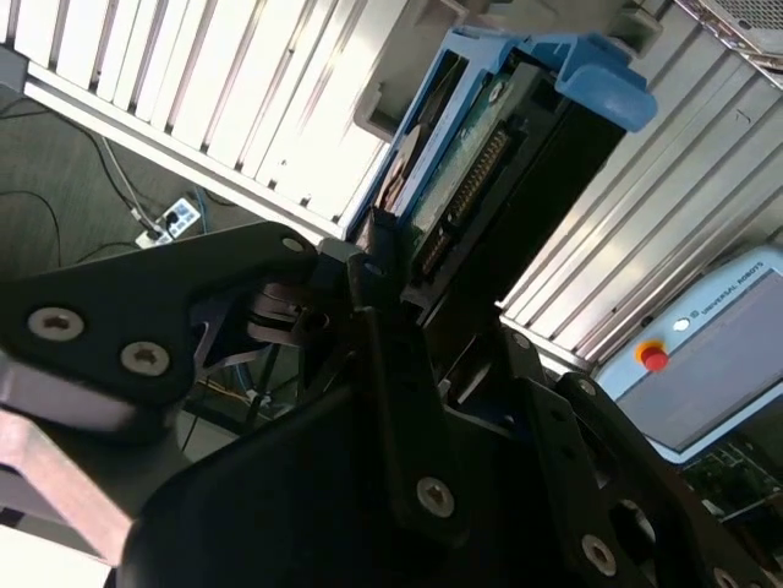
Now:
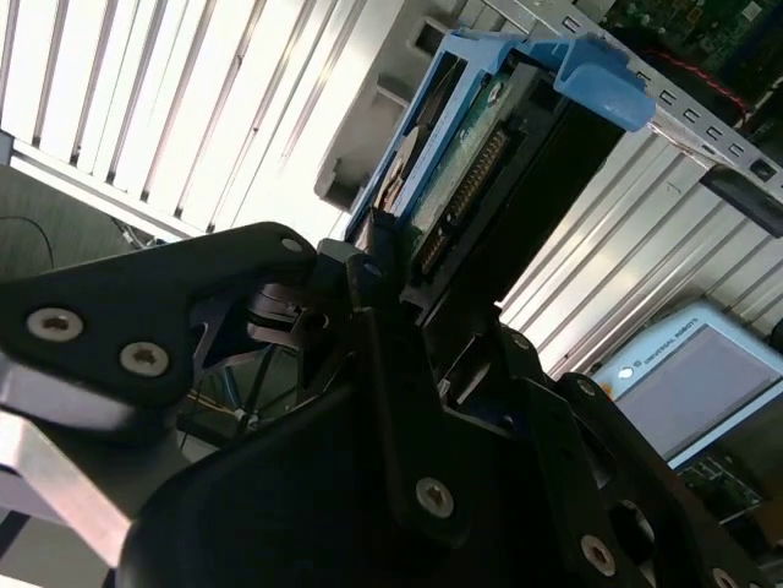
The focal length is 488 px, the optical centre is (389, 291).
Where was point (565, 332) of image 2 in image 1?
[615, 283]
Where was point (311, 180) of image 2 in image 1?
[349, 110]
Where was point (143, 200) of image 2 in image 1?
[167, 132]
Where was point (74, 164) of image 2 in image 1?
[93, 91]
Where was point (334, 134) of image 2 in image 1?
[377, 55]
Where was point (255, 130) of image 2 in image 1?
[290, 52]
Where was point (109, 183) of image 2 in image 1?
[131, 112]
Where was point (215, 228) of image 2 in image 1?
[244, 166]
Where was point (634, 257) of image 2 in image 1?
[694, 198]
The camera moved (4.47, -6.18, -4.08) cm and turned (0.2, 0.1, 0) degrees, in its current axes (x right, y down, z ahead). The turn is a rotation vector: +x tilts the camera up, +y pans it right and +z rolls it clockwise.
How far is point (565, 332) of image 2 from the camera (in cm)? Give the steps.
Match in image 1: (615, 283)
Lens distortion: small
Corrected for the turn = (615, 283) rotated by (-0.2, -0.1, 0) degrees = (614, 285)
Parallax in x = 614 - 565 = 49 px
Pixels from centre = 614 - 389 = 225 px
Depth = (focal length · move right - pixels from centre · move ahead) / parallax = (488 · 4.47 - 225 · (-4.08)) / 49 = (2181.36 - (-918)) / 49 = 3099.36 / 49 = 63.3 cm
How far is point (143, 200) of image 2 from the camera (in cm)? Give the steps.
Match in image 1: (167, 132)
Lens distortion: small
Corrected for the turn = (167, 132) rotated by (-0.2, -0.1, 0) degrees = (166, 134)
Parallax in y = 134 - 200 = -66 px
Pixels from centre = 134 - 291 = -157 px
Depth = (focal length · move down - pixels from centre · move ahead) / parallax = (488 · (-6.18) - (-157) · (-4.08)) / (-66) = (-3015.84 - 640.56) / (-66) = -3656.4 / (-66) = 55.4 cm
